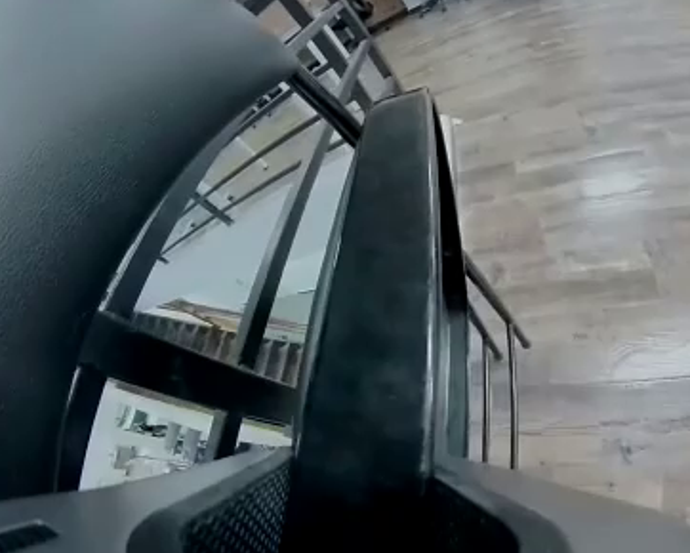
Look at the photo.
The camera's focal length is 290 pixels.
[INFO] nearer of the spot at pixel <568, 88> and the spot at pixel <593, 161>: the spot at pixel <593, 161>
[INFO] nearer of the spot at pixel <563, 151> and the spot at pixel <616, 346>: the spot at pixel <616, 346>
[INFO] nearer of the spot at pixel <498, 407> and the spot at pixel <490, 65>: the spot at pixel <498, 407>
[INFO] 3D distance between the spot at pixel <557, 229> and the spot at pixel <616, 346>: 40 centimetres
